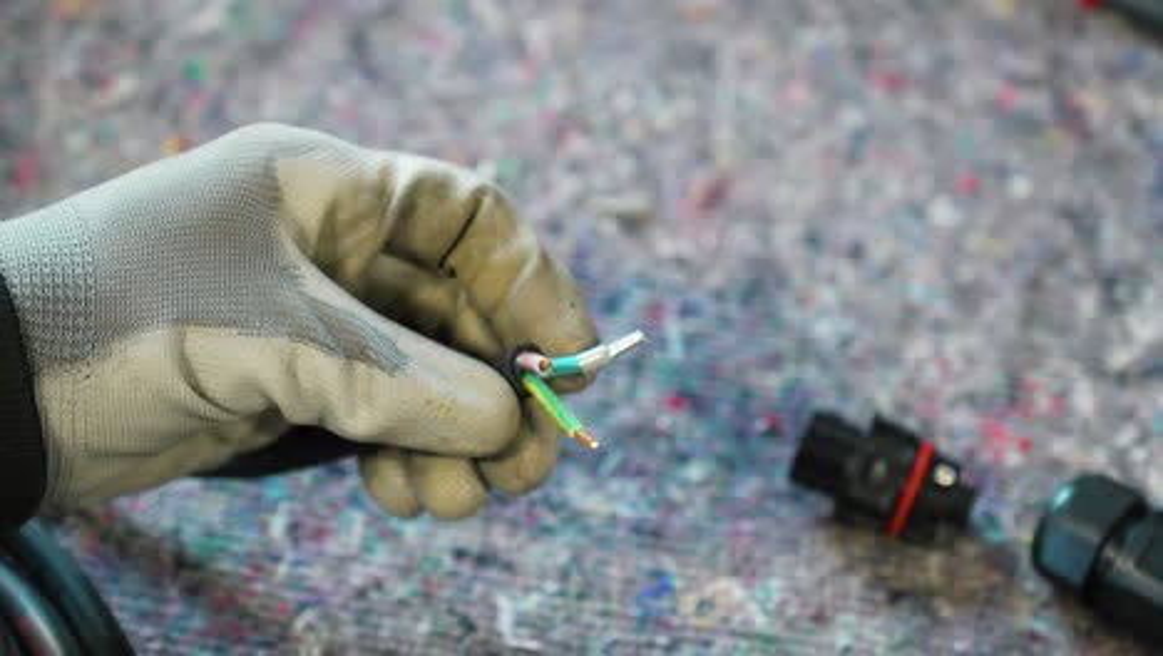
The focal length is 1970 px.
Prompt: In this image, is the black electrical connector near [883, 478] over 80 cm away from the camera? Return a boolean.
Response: false

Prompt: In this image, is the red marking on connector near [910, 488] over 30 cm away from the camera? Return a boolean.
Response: true

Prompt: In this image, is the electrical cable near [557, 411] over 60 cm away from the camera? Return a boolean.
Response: false

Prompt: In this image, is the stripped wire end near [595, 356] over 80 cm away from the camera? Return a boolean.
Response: false

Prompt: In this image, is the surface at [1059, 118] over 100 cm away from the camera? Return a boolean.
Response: false

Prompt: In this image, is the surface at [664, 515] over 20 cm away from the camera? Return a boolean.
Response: true

